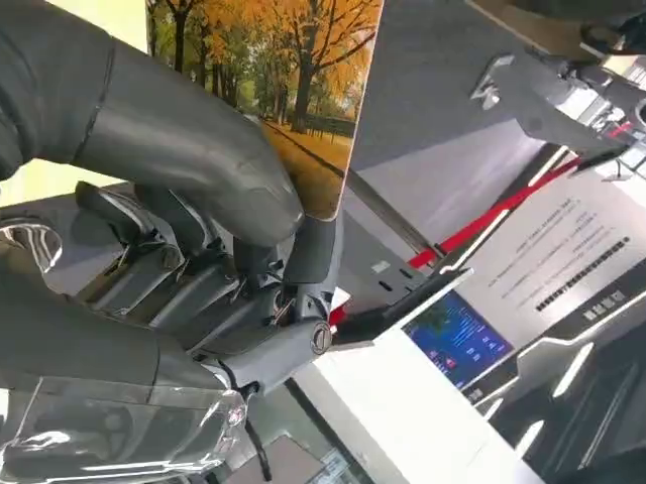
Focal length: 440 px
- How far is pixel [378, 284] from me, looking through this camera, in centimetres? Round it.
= 134
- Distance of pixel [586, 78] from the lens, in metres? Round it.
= 1.71
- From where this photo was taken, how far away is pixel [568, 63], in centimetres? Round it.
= 177
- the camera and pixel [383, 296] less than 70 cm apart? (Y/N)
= N
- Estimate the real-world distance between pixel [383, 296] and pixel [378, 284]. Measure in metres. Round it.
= 0.05
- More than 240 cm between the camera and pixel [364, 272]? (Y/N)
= N
